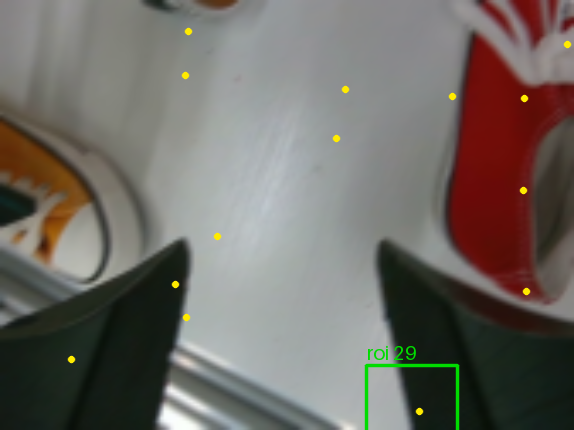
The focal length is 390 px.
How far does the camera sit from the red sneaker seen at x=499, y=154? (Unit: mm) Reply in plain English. The range from the camera to the red sneaker seen at x=499, y=154 is 184 mm.
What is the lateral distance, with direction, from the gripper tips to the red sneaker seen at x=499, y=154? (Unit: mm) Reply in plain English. The left/right gap between the gripper fingers and the red sneaker seen at x=499, y=154 measures 105 mm right.
